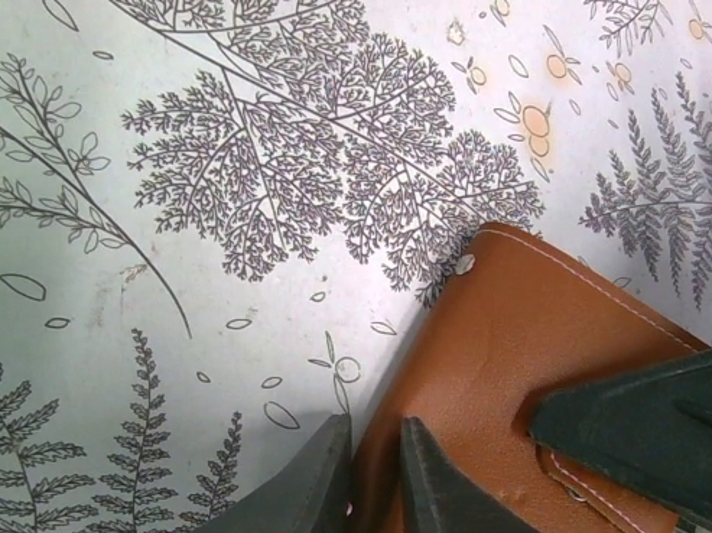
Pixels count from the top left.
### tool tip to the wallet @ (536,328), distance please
5.0 cm

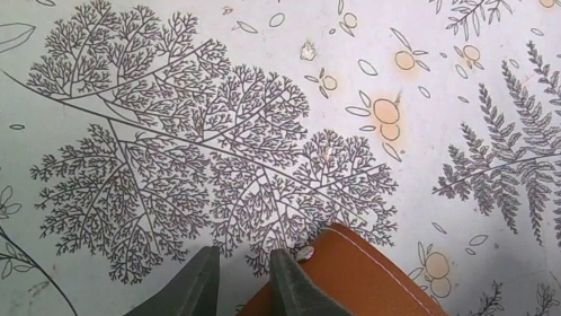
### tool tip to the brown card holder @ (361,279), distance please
3.9 cm

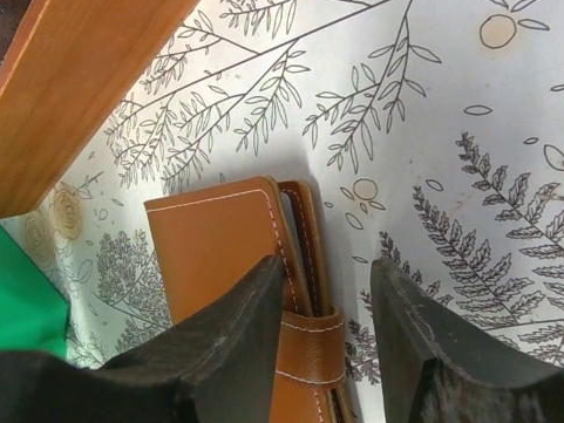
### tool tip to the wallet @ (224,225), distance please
3.8 cm

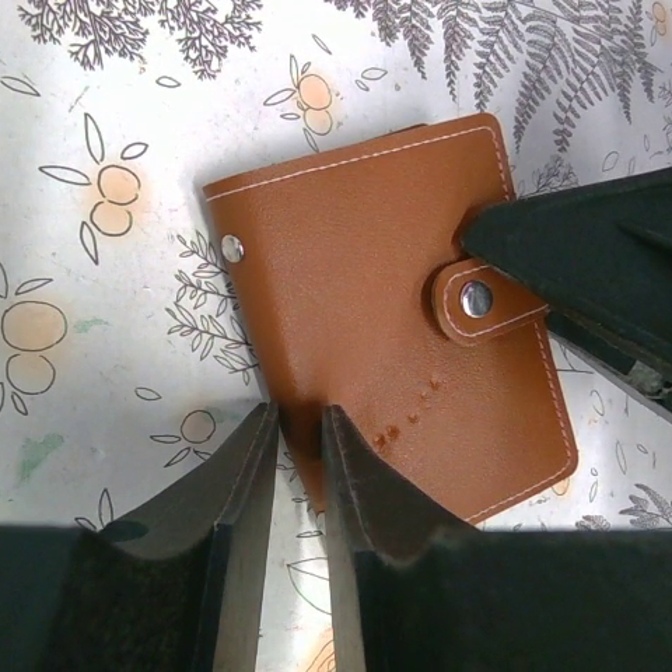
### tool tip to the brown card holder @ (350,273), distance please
3.8 cm

